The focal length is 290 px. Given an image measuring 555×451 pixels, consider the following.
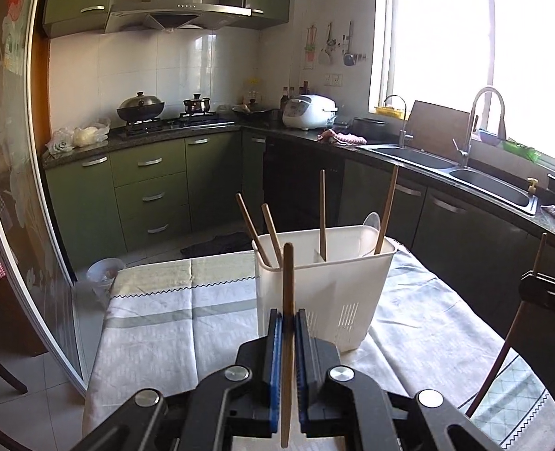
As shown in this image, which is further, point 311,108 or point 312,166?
point 311,108

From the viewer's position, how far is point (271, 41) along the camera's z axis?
2053mm

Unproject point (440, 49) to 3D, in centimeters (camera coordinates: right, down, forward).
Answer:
(92.3, -104.7, 122.2)

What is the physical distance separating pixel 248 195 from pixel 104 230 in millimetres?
996

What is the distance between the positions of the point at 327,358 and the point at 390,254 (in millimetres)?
210

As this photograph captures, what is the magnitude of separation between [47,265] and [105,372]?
3.515ft

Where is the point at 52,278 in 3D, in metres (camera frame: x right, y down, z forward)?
(-1.049, 0.218, 1.001)

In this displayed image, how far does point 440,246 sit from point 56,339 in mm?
1453

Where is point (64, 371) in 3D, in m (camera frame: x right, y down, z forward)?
(-0.773, 0.495, 0.703)

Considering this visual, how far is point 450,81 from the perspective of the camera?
4.089 feet

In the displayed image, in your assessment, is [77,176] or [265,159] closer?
[77,176]

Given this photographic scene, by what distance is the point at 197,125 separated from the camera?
1741 mm

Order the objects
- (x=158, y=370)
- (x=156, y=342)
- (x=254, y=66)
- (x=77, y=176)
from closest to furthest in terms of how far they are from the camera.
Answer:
(x=158, y=370), (x=156, y=342), (x=77, y=176), (x=254, y=66)

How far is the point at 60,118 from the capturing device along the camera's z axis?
145.6cm

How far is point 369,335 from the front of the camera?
37.1cm

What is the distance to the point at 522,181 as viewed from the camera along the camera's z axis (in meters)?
0.972

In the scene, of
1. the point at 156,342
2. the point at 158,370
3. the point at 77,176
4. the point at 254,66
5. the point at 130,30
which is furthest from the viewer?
the point at 254,66

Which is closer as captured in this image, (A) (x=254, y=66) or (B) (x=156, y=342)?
(B) (x=156, y=342)

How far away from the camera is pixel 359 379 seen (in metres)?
0.072

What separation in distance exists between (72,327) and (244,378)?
4.800 feet

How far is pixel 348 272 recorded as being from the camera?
0.876ft

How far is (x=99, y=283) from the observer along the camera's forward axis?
4.047 feet

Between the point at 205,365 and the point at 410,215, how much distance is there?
3.051 feet
